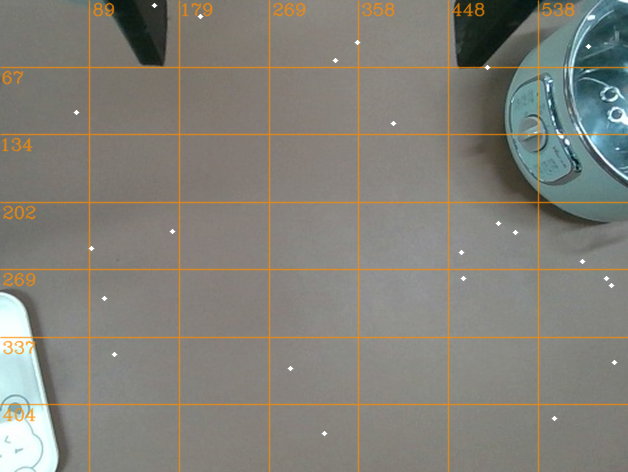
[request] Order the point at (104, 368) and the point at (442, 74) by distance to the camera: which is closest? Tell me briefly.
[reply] It's the point at (104, 368).
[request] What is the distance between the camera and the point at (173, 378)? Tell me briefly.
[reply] Around 556 mm.
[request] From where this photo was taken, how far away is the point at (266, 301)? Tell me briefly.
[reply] The depth is 580 mm.
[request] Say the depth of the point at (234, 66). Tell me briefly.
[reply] Its depth is about 601 mm.
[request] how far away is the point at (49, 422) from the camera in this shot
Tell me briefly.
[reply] 528 mm, roughly.
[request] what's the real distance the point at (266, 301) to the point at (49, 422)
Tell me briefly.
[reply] Approximately 277 mm.
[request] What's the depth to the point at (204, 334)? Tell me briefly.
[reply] 566 mm or so.
